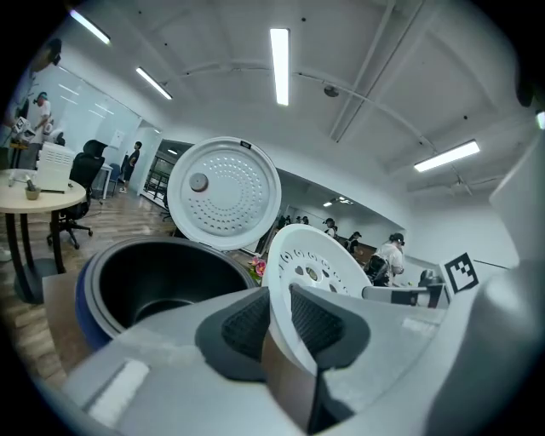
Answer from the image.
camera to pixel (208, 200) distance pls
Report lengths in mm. 274 millimeters.
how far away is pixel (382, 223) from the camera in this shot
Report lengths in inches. 142.2 inches.
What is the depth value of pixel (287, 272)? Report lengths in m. 0.145 meters.
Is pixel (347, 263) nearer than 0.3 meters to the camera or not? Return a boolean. True
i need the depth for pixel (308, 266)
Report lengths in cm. 17.1 centimeters.
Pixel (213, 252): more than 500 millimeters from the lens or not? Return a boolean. False
